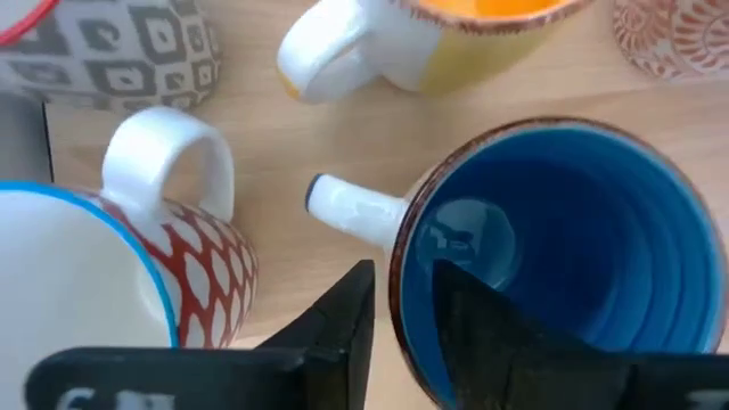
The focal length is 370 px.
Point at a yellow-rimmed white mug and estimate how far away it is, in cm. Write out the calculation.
Position in the image: (358, 40)
Endpoints: (279, 51), (530, 51)
Apparent size = 530 - 279 = 251 px
True size ≈ 7.9 cm
Distance from the camera = focal length · true size / apparent size = 370 · 7.9 / 251 = 11.6 cm
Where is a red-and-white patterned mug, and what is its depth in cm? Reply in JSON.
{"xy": [672, 32], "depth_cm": 16.2}
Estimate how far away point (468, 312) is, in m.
0.076
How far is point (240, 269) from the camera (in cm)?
15.6
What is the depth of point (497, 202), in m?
0.176
